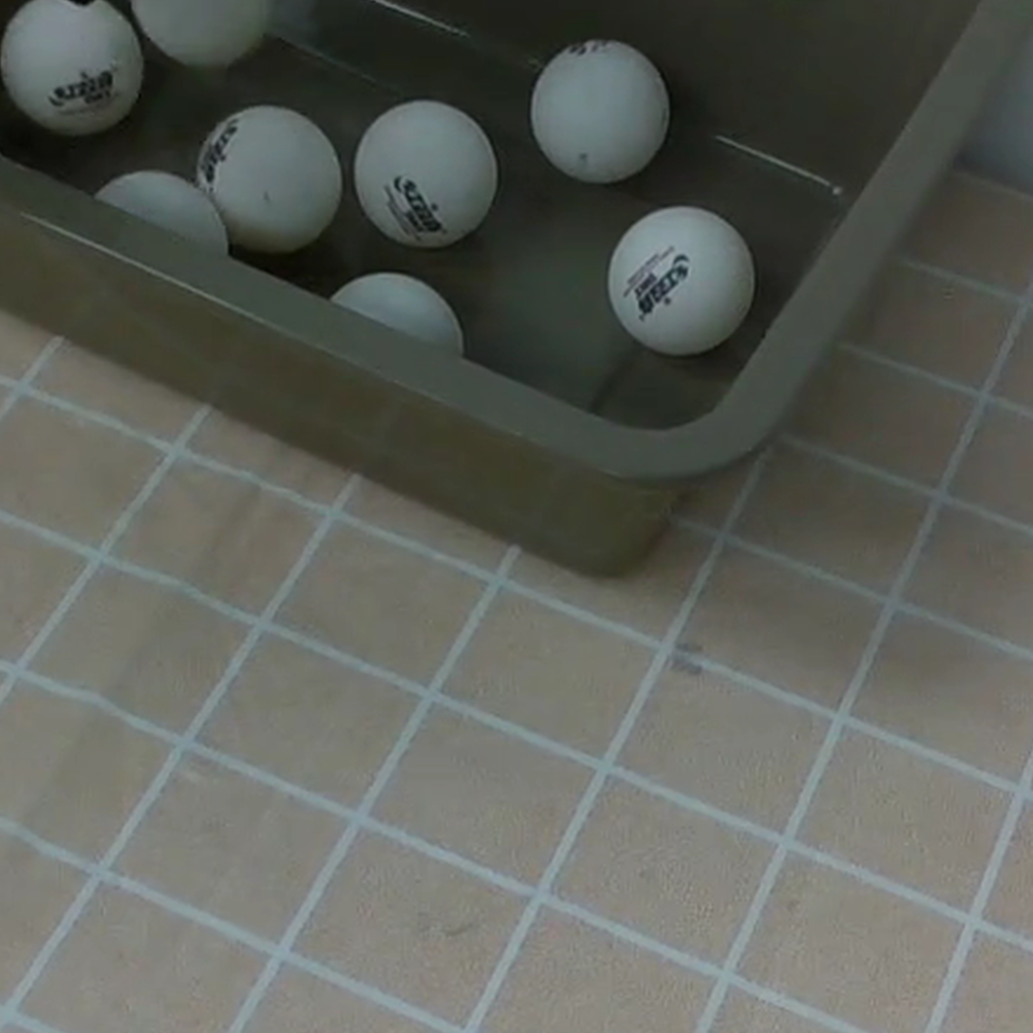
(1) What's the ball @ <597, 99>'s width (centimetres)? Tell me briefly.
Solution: 4.0 cm
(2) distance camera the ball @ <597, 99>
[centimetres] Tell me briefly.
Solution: Looks like 60.4 cm.
